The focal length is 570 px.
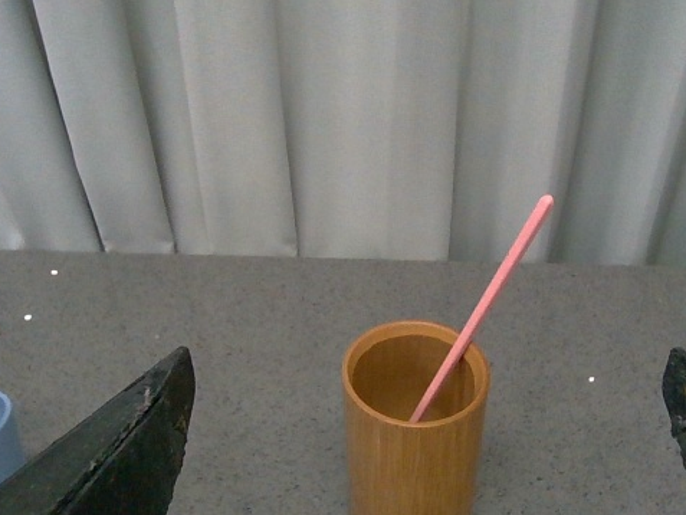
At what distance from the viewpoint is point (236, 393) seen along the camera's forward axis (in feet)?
1.574

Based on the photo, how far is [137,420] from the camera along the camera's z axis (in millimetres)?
81

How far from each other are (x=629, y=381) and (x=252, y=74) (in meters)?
0.431

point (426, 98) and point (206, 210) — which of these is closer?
point (426, 98)

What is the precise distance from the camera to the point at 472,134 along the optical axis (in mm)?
598

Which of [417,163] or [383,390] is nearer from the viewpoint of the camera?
[383,390]

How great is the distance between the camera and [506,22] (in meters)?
0.528

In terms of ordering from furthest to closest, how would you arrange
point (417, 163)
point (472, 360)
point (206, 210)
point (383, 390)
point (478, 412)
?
point (206, 210) > point (417, 163) > point (383, 390) > point (472, 360) > point (478, 412)

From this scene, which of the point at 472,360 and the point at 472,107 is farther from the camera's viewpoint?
the point at 472,107

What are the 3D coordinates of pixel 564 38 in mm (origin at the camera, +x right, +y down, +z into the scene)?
(205, -203, 510)

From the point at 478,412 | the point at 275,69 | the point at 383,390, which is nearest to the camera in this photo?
the point at 478,412

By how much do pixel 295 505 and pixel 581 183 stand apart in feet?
1.521

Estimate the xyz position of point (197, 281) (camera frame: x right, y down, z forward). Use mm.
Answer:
(-153, 25, 615)

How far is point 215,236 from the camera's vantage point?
64.6 centimetres

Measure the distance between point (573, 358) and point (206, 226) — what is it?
402 mm

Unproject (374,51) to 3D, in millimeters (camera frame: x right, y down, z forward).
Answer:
(30, -192, 523)

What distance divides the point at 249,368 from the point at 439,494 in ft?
0.766

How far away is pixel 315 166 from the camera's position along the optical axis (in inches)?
24.16

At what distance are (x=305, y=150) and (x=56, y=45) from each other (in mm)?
249

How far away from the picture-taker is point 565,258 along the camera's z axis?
69.2cm

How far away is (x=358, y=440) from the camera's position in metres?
0.312

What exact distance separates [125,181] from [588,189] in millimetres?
508

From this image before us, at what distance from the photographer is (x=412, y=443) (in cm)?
29.1
